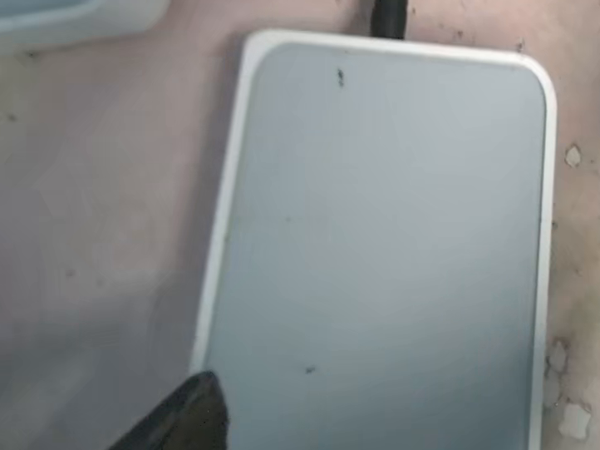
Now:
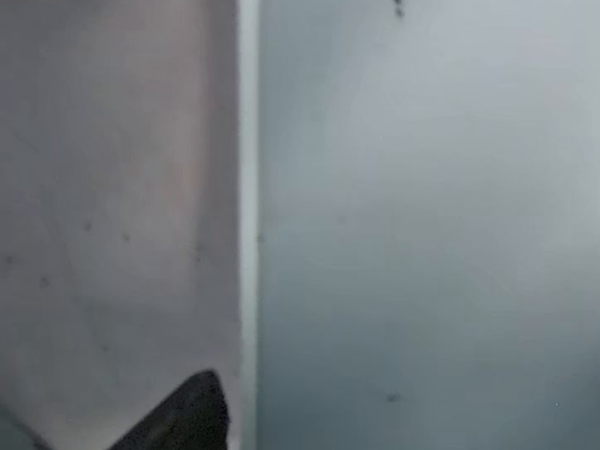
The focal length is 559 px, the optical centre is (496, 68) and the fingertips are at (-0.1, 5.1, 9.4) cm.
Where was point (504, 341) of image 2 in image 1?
[397, 318]
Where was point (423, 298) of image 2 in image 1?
[340, 283]
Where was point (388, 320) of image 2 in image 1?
[313, 300]
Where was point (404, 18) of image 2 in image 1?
[344, 87]
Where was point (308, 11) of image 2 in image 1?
[284, 81]
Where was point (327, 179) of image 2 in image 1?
[282, 195]
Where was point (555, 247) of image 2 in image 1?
[435, 244]
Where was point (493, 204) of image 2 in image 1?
[394, 212]
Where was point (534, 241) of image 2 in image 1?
[421, 239]
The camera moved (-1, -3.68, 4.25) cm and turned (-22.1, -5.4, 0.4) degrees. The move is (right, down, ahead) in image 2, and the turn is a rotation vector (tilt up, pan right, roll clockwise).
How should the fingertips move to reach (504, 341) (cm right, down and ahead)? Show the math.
Same point in image 1: (397, 318)
Lens distortion: small
With the camera's turn undone = (397, 318) rotated by (22.1, 5.4, -0.4) degrees = (458, 86)
Shift in y = 86 - 341 = -255 px
Pixels from centre = 86 - 68 = 18 px
Depth = (focal length * move down - pixels from centre * move ahead) / shift = (559 * (-3.68) - 18 * 4.25) / (-255) = (-2057.12 - 76.5) / (-255) = -2133.62 / (-255) = 8.4 cm
Right of the camera: about 0.1 cm
Down from the camera: about 3.8 cm
From the fingertips = (right, down, depth) - fingertips = (0.1, 3.8, 8.4) - (-0.1, 5.1, 9.4) = (0.2, -1.3, -1.0) cm
Between the fingers? maybe
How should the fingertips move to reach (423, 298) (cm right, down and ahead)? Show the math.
Same point in image 1: (340, 283)
Lens distortion: small
With the camera's turn undone = (340, 283) rotated by (22.1, 5.4, -0.4) degrees = (405, 56)
Shift in y = 56 - 298 = -242 px
Pixels from centre = 56 - 68 = -12 px
Depth = (focal length * move down - pixels from centre * move ahead) / shift = (559 * (-3.68) - (-12) * 4.25) / (-242) = (-2057.12 - (-51)) / (-242) = -2006.12 / (-242) = 8.3 cm
Right of the camera: about -1.1 cm
Down from the camera: about 3.2 cm
From the fingertips = (right, down, depth) - fingertips = (-1.1, 3.2, 8.3) - (-0.1, 5.1, 9.4) = (-1.0, -1.9, -1.1) cm
Between the fingers? no
